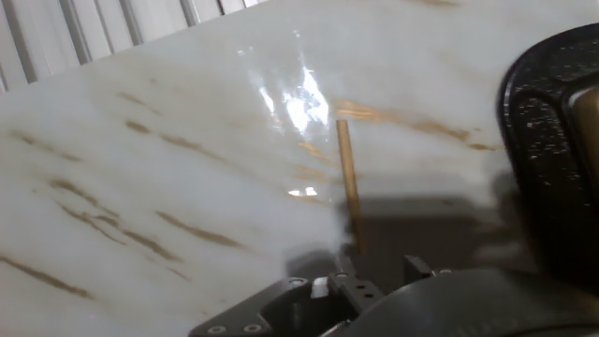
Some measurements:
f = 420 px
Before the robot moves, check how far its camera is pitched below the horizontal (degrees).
86
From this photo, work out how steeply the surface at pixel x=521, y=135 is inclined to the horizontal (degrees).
3
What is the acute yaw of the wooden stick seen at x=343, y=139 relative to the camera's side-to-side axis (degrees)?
82
